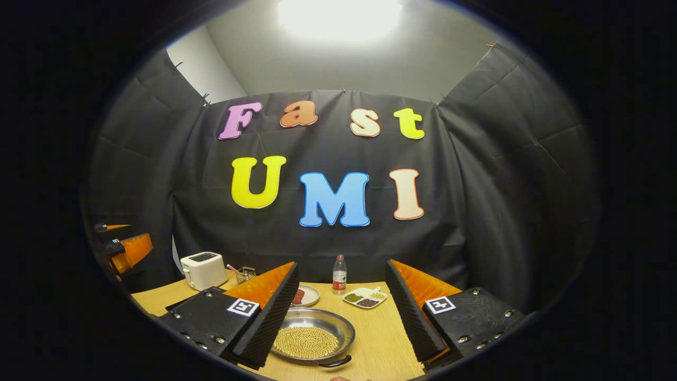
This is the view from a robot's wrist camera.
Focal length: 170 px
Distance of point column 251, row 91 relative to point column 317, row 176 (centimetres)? 218 cm
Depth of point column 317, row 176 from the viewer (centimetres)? 87 cm
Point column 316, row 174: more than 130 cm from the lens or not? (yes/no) no
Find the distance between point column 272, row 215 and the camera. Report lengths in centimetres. 82 cm
